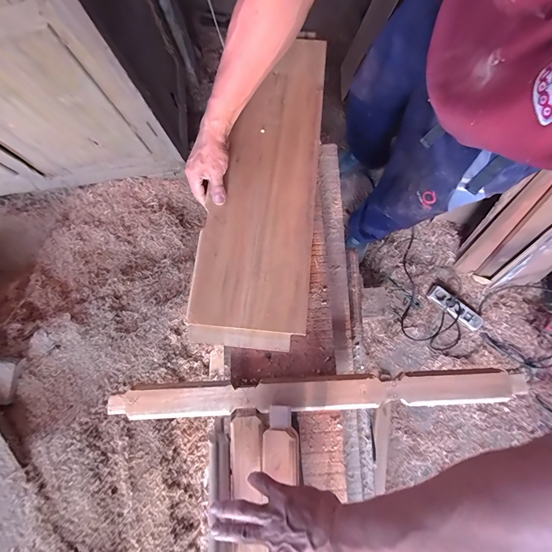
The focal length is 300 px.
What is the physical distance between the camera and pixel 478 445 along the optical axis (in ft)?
3.81

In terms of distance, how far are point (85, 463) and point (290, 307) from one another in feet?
2.53

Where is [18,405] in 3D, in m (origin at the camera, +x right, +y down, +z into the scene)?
(-0.781, 0.391, 0.896)

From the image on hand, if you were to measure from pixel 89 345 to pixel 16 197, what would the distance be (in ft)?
2.80

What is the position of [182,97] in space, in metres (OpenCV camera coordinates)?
(-0.370, -0.709, 1.173)

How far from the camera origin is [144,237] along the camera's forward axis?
3.753 feet

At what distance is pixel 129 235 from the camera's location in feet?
3.74

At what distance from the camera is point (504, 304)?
3.988ft

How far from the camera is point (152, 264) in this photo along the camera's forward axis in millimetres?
1115

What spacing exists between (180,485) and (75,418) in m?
0.38

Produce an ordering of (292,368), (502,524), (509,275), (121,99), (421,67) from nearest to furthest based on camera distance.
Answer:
(502,524) → (292,368) → (421,67) → (121,99) → (509,275)

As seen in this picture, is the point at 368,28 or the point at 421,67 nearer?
the point at 421,67

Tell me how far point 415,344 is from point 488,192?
0.79 meters

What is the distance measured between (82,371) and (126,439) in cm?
27.5

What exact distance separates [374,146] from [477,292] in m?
0.73

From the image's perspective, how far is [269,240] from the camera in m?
0.53

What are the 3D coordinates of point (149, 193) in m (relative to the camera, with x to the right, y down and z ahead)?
(-0.502, -0.328, 1.178)

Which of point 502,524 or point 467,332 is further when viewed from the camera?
point 467,332

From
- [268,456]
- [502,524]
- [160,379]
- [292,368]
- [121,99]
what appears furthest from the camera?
[160,379]

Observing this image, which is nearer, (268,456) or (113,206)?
(268,456)

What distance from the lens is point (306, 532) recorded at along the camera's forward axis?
323 millimetres

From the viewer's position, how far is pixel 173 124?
3.495 feet

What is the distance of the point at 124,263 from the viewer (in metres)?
1.10
